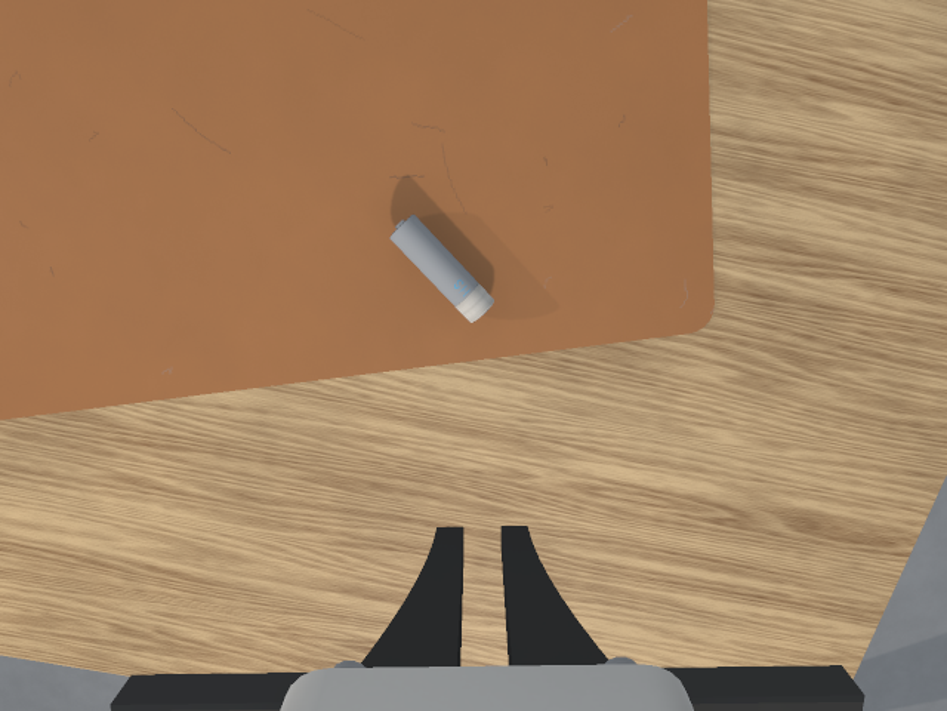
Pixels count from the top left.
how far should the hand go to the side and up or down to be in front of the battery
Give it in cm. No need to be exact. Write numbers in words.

two centimetres to the left; four centimetres up

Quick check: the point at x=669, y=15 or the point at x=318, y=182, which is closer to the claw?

the point at x=318, y=182

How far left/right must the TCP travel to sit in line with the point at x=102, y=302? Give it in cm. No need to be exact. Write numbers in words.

seventeen centimetres to the left

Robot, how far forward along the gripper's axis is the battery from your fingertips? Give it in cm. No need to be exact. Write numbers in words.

fourteen centimetres

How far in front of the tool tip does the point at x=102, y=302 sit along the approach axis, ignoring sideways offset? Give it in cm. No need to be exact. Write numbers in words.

fifteen centimetres

